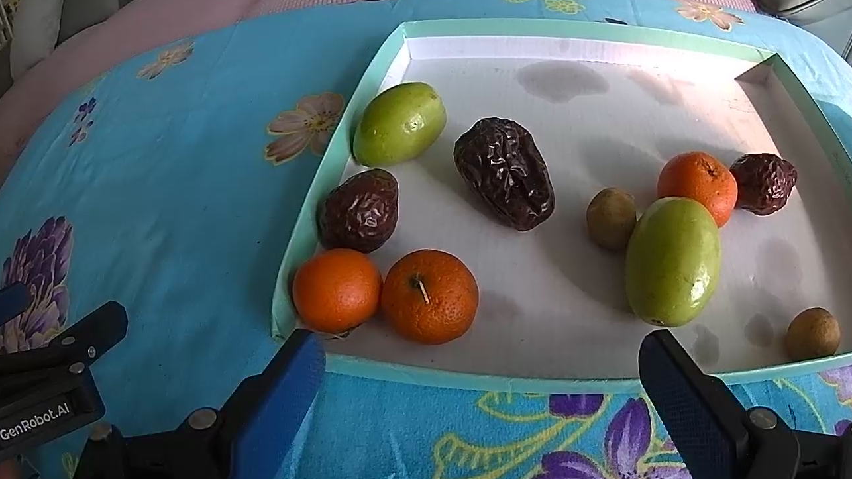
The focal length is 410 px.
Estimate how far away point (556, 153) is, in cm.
21.4
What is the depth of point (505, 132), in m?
0.18
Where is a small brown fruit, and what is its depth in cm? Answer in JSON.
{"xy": [611, 212], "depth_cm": 16.4}
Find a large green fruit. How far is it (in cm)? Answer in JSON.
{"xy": [674, 245], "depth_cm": 13.5}
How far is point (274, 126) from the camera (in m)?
0.25
